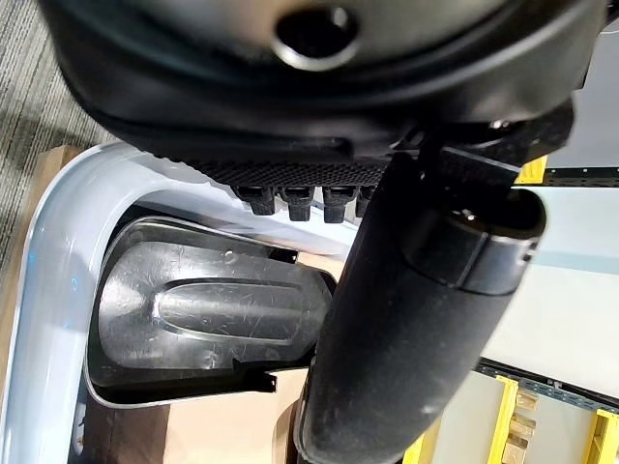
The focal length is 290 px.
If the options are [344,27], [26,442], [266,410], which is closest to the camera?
[344,27]

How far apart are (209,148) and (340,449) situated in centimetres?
8.1

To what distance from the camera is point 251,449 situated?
0.313 meters

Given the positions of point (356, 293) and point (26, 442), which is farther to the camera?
point (26, 442)

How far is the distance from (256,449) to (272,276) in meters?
0.188

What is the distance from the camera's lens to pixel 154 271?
235 mm

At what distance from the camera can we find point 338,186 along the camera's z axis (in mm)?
96

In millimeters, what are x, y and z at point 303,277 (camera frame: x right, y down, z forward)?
(-26, 41, 353)

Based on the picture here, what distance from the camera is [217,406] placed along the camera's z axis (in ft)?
0.897

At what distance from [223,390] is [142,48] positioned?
272 mm

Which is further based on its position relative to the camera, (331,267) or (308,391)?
(331,267)

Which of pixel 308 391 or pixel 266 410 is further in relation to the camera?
pixel 266 410

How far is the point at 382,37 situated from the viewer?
40 millimetres

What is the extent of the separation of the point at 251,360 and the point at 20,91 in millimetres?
507

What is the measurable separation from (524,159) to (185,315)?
268mm

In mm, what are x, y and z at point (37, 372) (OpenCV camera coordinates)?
(-142, 63, 141)

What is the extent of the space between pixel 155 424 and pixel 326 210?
240mm

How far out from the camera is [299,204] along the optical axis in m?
0.160

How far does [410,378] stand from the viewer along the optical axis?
0.206 ft

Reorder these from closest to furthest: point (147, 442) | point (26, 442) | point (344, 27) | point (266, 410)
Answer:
point (344, 27) → point (26, 442) → point (147, 442) → point (266, 410)

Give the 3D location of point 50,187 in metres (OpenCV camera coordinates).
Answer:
(-0.150, -0.031, 0.157)

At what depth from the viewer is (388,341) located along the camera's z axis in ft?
0.197

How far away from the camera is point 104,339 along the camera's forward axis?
0.705 feet
